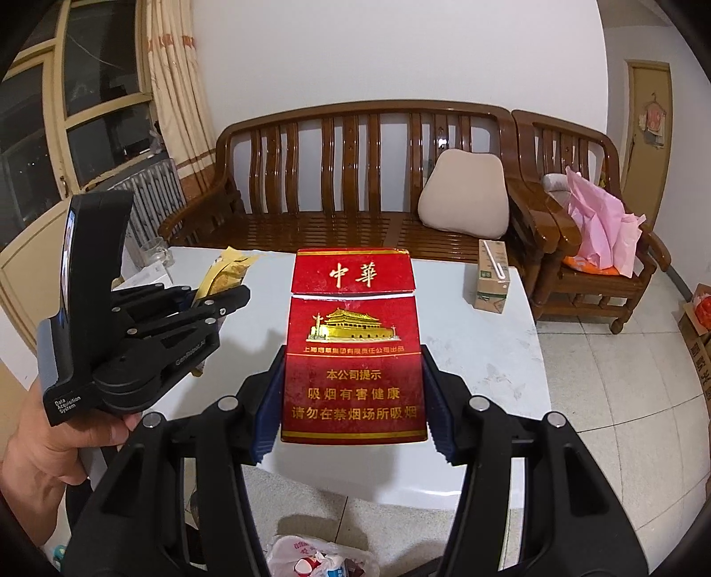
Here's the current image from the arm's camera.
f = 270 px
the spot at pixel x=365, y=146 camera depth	129 centimetres
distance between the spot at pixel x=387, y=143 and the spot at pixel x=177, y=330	141 centimetres
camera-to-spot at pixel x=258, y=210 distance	155 centimetres
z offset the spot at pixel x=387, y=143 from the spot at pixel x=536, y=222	56 centimetres
